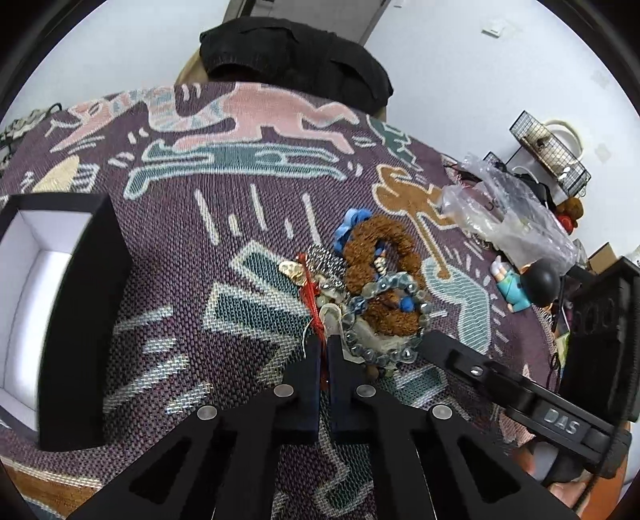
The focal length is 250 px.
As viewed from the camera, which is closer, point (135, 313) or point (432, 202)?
point (135, 313)

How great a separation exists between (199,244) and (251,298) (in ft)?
0.175

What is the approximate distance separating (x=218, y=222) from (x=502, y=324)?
0.314 metres

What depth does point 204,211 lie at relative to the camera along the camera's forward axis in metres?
0.165

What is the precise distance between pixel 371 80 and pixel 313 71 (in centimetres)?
13.7

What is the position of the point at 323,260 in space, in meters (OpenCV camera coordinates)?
(0.001, -0.012, 0.163)

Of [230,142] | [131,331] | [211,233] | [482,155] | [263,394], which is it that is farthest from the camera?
[482,155]

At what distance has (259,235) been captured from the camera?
6.79 inches

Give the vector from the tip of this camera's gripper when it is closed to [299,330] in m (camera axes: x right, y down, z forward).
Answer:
(-0.013, -0.003, 0.015)

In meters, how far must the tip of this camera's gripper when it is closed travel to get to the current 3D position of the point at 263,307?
0.042

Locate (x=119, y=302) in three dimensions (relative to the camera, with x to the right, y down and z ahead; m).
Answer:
(-0.118, 0.014, 0.107)

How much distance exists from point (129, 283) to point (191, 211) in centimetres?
7.2

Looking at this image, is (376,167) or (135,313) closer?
(135,313)

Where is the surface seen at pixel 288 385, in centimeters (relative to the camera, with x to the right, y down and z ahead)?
(-1.3, 4.1, 8.7)

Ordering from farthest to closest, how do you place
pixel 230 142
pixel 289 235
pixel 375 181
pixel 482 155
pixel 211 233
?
pixel 482 155 → pixel 375 181 → pixel 230 142 → pixel 289 235 → pixel 211 233

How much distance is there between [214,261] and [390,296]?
0.113 m

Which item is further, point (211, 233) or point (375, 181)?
point (375, 181)

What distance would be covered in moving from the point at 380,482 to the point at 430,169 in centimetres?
46.1

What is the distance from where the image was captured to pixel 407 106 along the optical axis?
0.919 m

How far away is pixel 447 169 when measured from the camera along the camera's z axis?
0.427 meters

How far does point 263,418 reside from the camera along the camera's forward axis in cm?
6.5

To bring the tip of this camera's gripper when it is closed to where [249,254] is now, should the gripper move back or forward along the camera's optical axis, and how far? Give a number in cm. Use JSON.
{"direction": "forward", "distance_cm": 3.0}

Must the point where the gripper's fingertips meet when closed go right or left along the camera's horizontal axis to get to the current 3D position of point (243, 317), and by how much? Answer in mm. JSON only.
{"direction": "left", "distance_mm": 46}

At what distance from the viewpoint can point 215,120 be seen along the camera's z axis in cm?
24.0

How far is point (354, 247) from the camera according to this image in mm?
149

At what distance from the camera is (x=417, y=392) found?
5.93 inches

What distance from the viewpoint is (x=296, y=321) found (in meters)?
0.149
